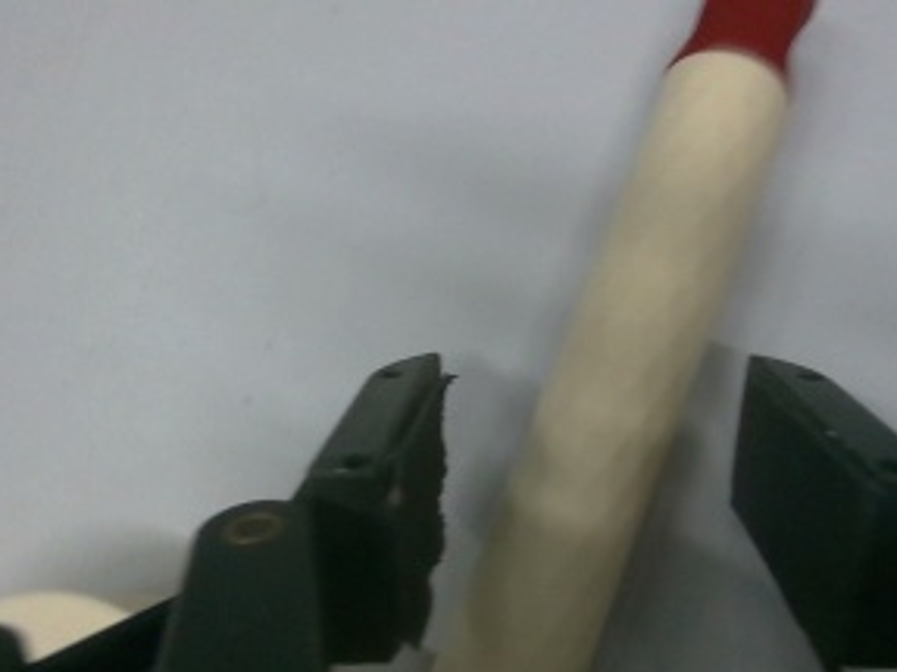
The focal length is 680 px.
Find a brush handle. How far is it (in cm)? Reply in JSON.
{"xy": [514, 664], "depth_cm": 8.5}
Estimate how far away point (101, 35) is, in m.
0.157
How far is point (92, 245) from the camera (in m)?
0.137
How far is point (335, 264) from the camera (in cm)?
13.2
